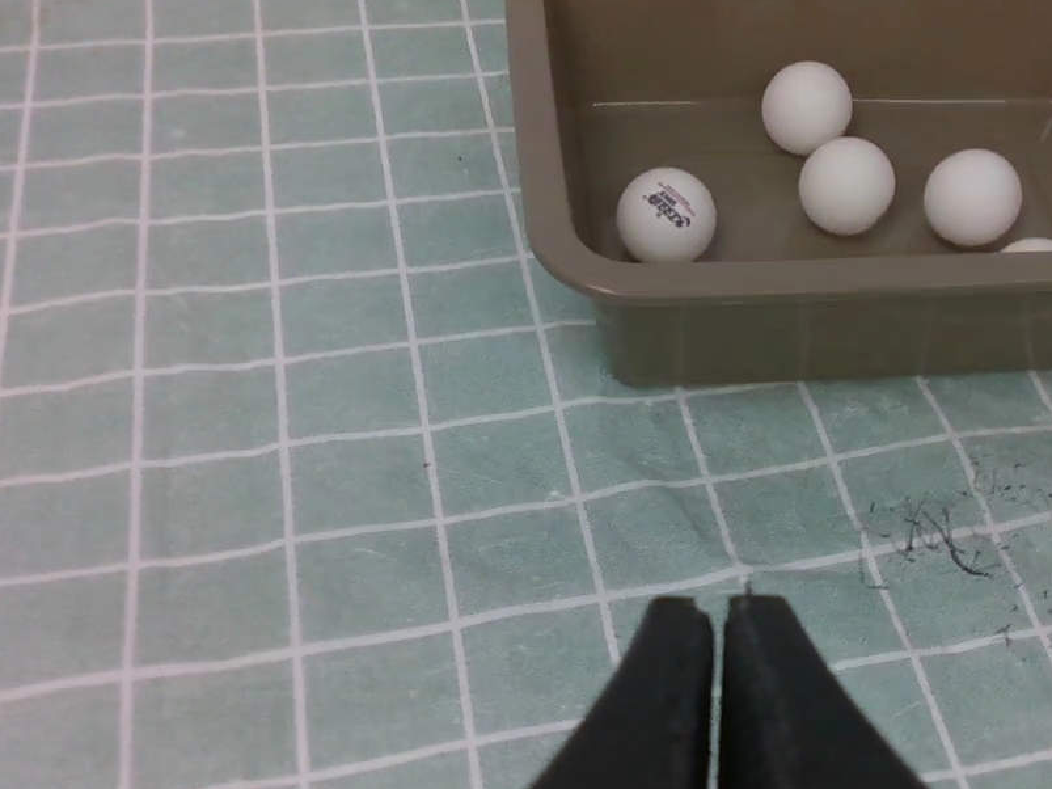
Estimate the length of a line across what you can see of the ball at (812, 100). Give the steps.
Actual size ~ 4.0 cm
Opposite edges: (766, 129), (845, 81)
Size in pixels = sqrt((845 - 766)**2 + (129 - 81)**2) = 92 px
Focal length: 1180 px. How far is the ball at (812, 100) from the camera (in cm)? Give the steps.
Depth = focal length * actual size / size in pixels = 1180 * 4.0 / 92 = 51.3 cm
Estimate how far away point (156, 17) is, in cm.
54.5
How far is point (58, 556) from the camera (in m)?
0.373
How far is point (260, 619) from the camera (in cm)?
36.7
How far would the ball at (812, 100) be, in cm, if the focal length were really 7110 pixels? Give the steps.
Depth = focal length * actual size / size in pixels = 7110 * 4.0 / 92 = 309.1 cm
